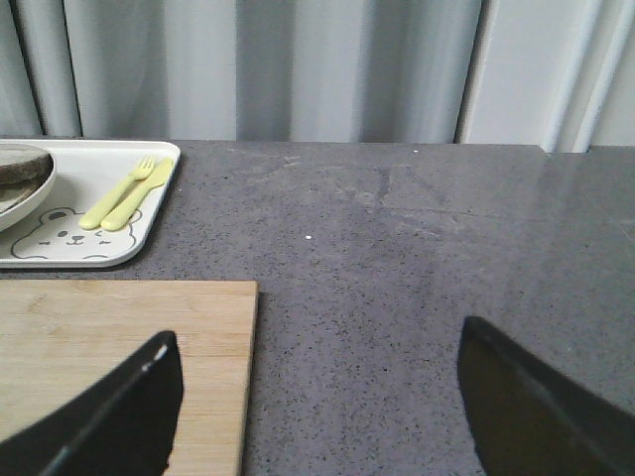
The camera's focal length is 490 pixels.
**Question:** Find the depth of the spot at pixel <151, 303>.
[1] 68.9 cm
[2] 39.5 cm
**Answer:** 2

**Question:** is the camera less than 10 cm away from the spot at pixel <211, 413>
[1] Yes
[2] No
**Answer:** 2

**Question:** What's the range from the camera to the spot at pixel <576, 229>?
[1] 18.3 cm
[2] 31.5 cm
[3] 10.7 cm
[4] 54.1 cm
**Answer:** 4

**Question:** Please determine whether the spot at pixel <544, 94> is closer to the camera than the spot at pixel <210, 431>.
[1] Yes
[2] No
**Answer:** 2

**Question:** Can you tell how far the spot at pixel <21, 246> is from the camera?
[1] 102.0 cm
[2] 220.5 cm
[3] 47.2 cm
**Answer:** 3

